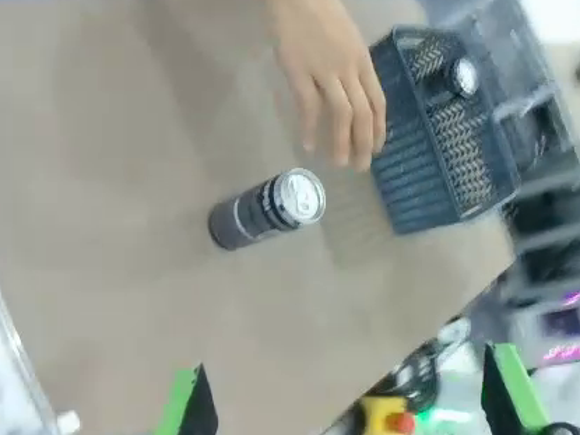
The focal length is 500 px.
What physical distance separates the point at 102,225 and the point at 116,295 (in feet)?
0.233

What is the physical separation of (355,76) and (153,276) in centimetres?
28.5

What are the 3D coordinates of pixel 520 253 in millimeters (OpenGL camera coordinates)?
(1274, -199, -2593)

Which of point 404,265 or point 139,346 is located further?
point 404,265

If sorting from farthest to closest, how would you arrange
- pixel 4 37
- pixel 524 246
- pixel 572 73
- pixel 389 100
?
pixel 524 246 > pixel 572 73 > pixel 389 100 > pixel 4 37

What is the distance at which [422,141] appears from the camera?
0.702 metres

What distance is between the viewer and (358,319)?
67.6 cm

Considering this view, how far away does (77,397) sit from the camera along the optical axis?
0.425m

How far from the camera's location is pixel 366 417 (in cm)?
77.1

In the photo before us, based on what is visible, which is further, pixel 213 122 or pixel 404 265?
pixel 404 265

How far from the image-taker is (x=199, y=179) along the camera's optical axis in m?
0.572

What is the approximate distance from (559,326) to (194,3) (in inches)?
107.46

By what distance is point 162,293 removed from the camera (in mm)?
510

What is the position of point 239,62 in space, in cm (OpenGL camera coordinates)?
(-6.9, 20.5, -64.9)

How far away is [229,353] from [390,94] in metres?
0.436

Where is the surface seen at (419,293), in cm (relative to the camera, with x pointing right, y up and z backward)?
(20.5, -11.9, -77.3)

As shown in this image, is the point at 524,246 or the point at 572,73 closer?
the point at 572,73

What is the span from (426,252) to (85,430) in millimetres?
587

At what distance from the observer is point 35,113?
465 millimetres

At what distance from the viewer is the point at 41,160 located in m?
0.460

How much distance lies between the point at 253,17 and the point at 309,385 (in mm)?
506

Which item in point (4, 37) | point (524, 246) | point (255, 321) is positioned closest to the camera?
point (4, 37)

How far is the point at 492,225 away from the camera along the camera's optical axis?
975 mm
